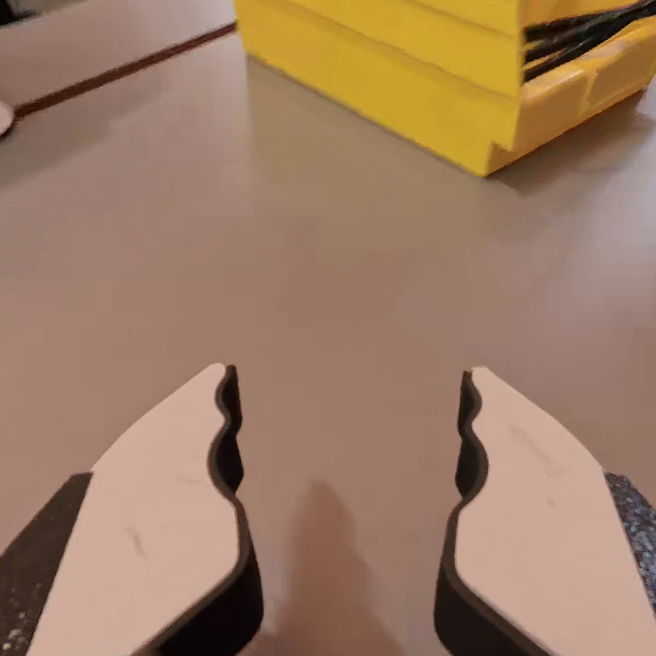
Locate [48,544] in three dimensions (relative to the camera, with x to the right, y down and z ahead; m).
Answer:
(-0.042, 0.034, 0.073)

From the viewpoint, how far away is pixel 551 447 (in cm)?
9.1

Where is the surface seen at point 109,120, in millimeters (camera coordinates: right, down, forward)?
(-153, -140, 399)

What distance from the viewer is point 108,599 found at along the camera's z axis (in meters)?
0.064

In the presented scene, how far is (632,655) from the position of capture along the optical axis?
53mm

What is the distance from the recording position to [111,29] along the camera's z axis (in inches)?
20.57

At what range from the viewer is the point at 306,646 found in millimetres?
143

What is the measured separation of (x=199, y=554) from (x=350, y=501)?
0.115 metres

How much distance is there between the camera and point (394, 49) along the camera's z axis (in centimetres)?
32.6

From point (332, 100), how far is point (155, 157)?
138 millimetres

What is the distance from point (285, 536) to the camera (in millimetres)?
170

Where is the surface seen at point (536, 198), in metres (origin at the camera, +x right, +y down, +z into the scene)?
(0.125, -0.071, 0.307)

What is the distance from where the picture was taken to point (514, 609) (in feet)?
0.196

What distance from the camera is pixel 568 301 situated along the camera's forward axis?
24.5 centimetres
